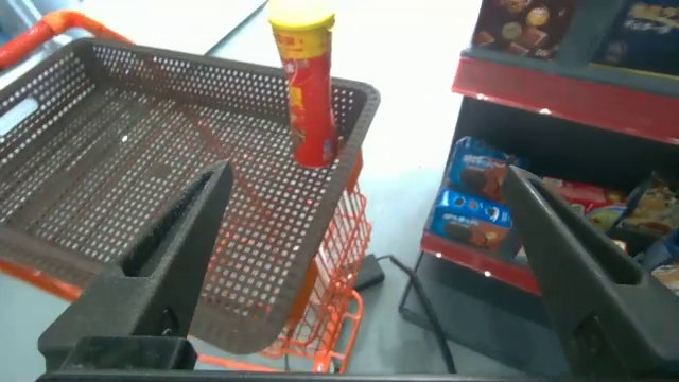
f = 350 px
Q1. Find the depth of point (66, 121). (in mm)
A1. 543 millimeters.

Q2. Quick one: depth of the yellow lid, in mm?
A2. 317 millimeters.

